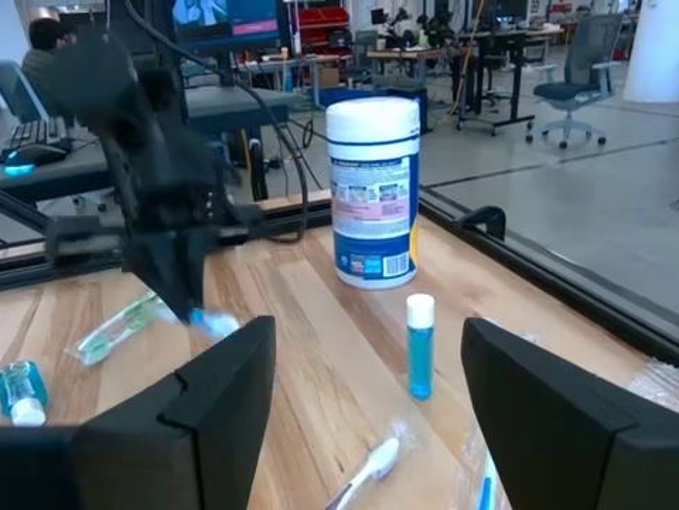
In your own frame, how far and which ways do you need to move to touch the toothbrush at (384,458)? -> 32 mm to the right, then 198 mm down, then 165 mm forward
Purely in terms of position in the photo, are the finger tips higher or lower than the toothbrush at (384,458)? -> higher
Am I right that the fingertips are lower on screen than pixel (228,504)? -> no
